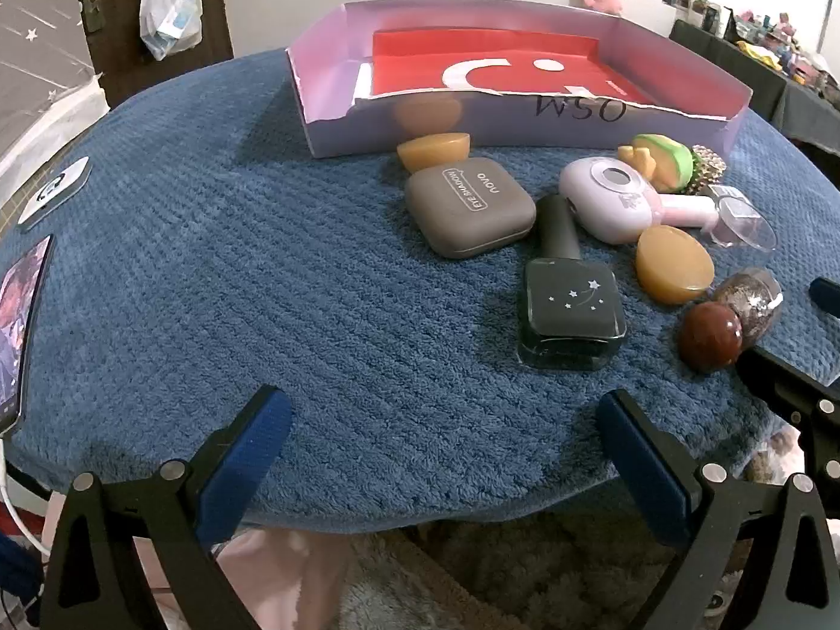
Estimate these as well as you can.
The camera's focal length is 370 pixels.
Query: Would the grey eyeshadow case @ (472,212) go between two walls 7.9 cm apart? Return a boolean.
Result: True
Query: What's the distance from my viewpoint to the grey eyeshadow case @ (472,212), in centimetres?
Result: 14.4 cm.
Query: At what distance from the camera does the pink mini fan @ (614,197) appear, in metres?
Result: 0.146 m.
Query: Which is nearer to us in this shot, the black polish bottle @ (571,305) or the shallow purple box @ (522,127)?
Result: The black polish bottle.
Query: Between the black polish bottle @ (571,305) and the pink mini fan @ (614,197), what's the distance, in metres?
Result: 0.065 m.
